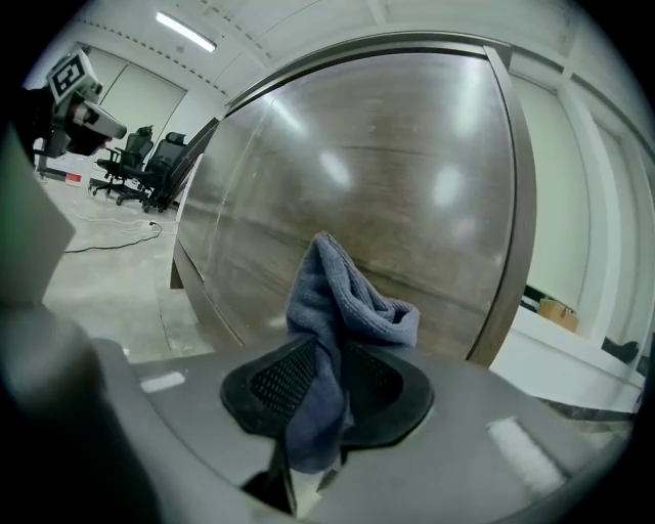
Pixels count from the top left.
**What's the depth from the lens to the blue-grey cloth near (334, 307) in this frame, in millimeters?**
~101 mm

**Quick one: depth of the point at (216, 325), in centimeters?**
~19.4 cm

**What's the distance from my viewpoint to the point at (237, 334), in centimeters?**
~16.9 cm

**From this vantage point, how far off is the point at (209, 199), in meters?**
~0.276 m

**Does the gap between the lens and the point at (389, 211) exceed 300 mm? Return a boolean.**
false

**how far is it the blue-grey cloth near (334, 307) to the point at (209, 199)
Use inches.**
~14.4 in

